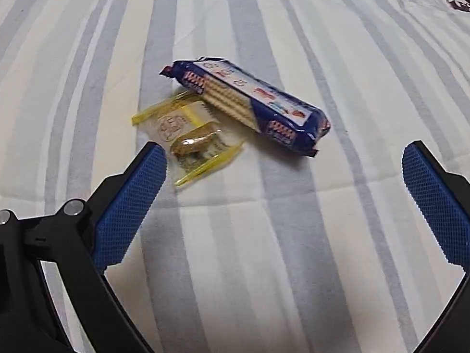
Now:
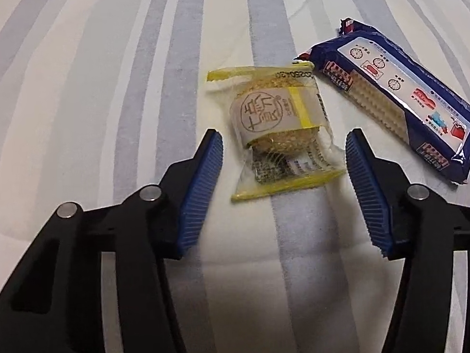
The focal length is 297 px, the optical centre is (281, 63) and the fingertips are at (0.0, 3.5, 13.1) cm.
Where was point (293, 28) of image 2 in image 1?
[175, 53]
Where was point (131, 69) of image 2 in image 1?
[64, 87]
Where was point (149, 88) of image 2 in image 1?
[72, 101]
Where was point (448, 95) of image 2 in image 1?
[287, 95]
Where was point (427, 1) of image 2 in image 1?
[313, 20]
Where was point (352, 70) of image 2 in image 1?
[204, 75]
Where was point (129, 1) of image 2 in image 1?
[67, 38]
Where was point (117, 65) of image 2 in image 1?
[55, 84]
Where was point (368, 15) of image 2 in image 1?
[242, 40]
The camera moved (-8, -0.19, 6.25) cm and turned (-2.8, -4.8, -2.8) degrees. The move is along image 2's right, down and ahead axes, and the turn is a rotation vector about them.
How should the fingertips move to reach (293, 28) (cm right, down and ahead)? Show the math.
Match in image 1: (175, 53)
Lens distortion: too large to triangulate
Estimated depth: about 19.6 cm
Right of the camera = (x - centre x) * depth / focal length = (293 - 281) * 19.6 / 297 = 0.8 cm
Down from the camera = (y - centre y) * depth / focal length = (28 - 63) * 19.6 / 297 = -2.3 cm
Offset = (right, down, depth) - fingertips = (0.8, -2.3, 19.6) - (0.0, 3.5, 13.1) = (0.8, -5.8, 6.5) cm
Between the fingers? no
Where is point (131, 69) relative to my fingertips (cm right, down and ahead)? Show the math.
Match in image 1: (64, 87)
Lens distortion: too large to triangulate
Estimated depth: about 14.8 cm
Right of the camera: about -8.2 cm
Down from the camera: about 0.4 cm
Offset = (right, down, depth) - fingertips = (-8.2, 0.4, 14.8) - (0.0, 3.5, 13.1) = (-8.2, -3.1, 1.7) cm
Between the fingers? no
